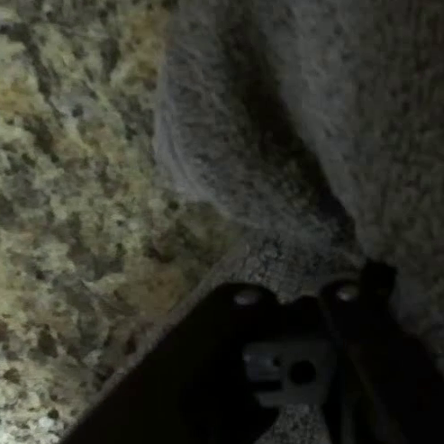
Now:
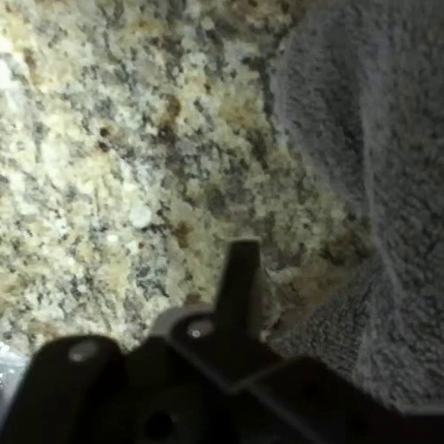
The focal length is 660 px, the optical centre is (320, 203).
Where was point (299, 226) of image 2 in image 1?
[112, 225]
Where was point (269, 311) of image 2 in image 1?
[96, 327]
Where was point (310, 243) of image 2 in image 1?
[129, 242]
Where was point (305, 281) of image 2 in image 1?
[133, 287]
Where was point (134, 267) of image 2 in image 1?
out of view
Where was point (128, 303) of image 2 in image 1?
out of view
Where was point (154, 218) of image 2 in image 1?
out of view
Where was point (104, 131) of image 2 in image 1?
out of view
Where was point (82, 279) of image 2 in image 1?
out of view
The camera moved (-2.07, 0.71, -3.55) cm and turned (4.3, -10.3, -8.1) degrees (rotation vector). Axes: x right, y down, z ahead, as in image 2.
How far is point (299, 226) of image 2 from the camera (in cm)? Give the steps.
In image 1: (112, 225)
Lens distortion: small
With the camera's turn undone = (112, 225) rotated by (-4.3, 10.3, 8.1) degrees = (231, 253)
Shift in x = 231 - 299 = -68 px
Pixels from centre = 231 - 320 = -89 px
Depth = (focal length * move right - pixels from centre * move ahead) / shift = (660 * (-2.07) - (-89) * (-3.55)) / (-68) = (-1366.2 - 315.95) / (-68) = -1682.15 / (-68) = 24.7 cm
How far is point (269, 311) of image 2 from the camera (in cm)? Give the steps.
In image 1: (96, 327)
Lens distortion: small
With the camera's turn undone = (96, 327) rotated by (-4.3, 10.3, 8.1) degrees = (201, 348)
Shift in x = 201 - 269 = -68 px
Pixels from centre = 201 - 320 = -119 px
Depth = (focal length * move right - pixels from centre * move ahead) / shift = (660 * (-2.07) - (-119) * (-3.55)) / (-68) = (-1366.2 - 422.45) / (-68) = -1788.65 / (-68) = 26.3 cm
